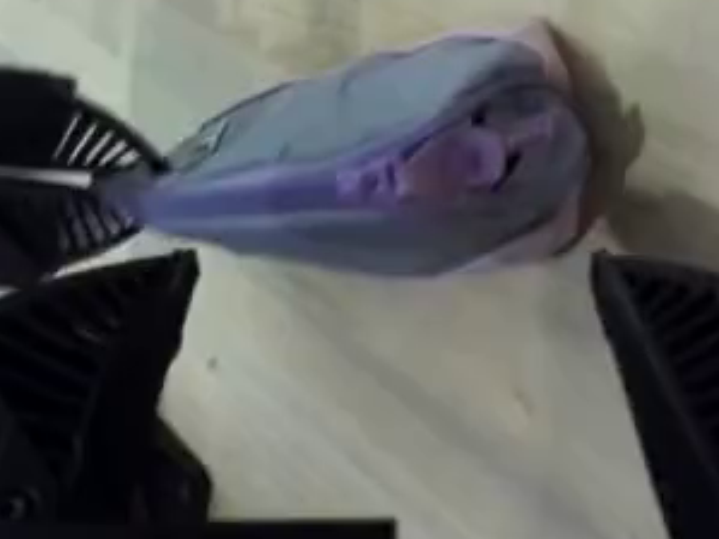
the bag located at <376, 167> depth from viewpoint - 249 millimeters.
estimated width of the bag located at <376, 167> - 75 millimeters.
